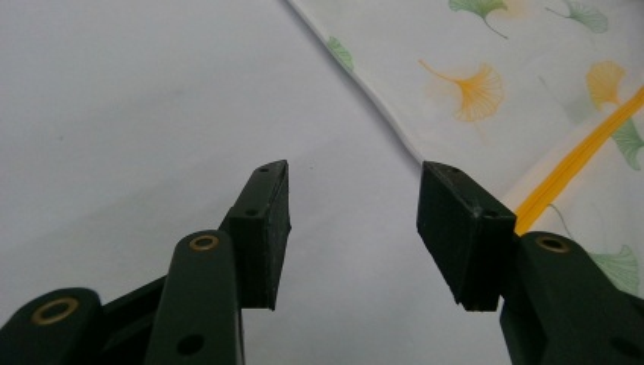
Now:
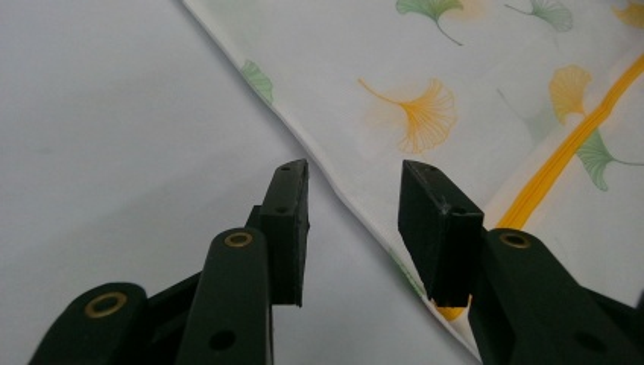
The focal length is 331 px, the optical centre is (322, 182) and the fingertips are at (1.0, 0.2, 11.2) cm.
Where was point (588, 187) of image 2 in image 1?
[622, 165]
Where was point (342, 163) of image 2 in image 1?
[410, 123]
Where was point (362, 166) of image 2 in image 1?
[425, 127]
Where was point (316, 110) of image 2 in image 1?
[387, 79]
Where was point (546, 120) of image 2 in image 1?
[583, 106]
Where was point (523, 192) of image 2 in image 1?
[562, 163]
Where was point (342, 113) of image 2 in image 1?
[408, 83]
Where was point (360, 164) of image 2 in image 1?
[424, 125]
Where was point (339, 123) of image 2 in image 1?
[406, 91]
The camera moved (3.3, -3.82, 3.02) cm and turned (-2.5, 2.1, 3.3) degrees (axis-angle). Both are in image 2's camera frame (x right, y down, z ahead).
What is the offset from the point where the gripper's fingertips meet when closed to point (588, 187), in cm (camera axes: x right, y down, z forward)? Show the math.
Match in image 1: (622, 165)
Lens distortion: small
Without the rotation = (622, 165) rotated by (2.5, -2.1, -3.3) degrees = (600, 135)
Disparity in y = 135 − 187 = -52 px
Pixels from centre = 135 − 182 = -47 px
Depth = (focal length × move down − pixels from centre × move ahead) / disparity = (331 × (-3.82) − (-47) × 3.02) / (-52) = (-1264.42 − (-141.94)) / (-52) = -1122.48 / (-52) = 21.6 cm
Right of the camera ≈ 17.6 cm
Down from the camera ≈ 0.3 cm
From the fingertips = (right, down, depth) − fingertips = (17.6, 0.3, 21.6) − (1.0, 0.2, 11.2) = (16.6, 0.1, 10.4) cm
Would the fingertips close on that exact spot? no
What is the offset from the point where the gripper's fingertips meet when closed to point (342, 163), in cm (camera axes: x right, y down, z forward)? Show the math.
Match in image 1: (410, 123)
Lens distortion: small
Without the rotation = (410, 123) rotated by (2.5, -2.1, -3.3) degrees = (394, 104)
Disparity in y = 104 − 163 = -59 px
Pixels from centre = 104 − 182 = -78 px
Depth = (focal length × move down − pixels from centre × move ahead) / disparity = (331 × (-3.82) − (-78) × 3.02) / (-59) = (-1264.42 − (-235.56)) / (-59) = -1028.86 / (-59) = 17.4 cm
Right of the camera = (x − centre x) × depth / focal length = (342 − 322) × 17.4 / 331 = 1.1 cm
Down from the camera = (y − centre y) × depth / focal length = (163 − 182) × 17.4 / 331 = -1.0 cm
From the fingertips = (right, down, depth) − fingertips = (1.1, -1.0, 17.4) − (1.0, 0.2, 11.2) = (0.1, -1.2, 6.2) cm
Would the fingertips close on that exact spot? no
